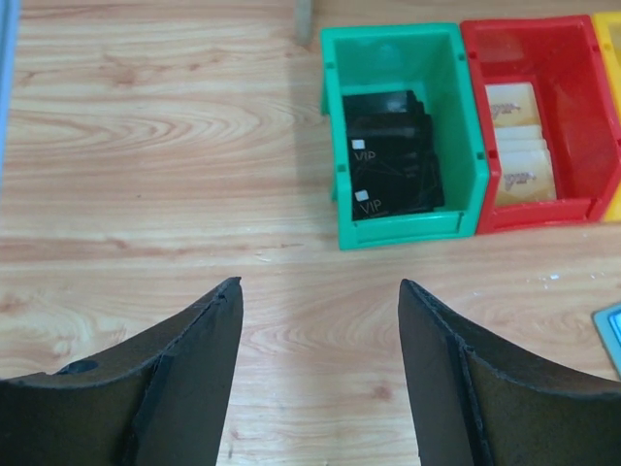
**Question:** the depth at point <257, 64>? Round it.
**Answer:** Maybe 43 cm.

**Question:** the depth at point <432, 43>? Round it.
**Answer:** Looks like 36 cm.

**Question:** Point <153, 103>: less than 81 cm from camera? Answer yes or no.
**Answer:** yes

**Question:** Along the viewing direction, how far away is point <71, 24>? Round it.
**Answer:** I'd say 43 cm.

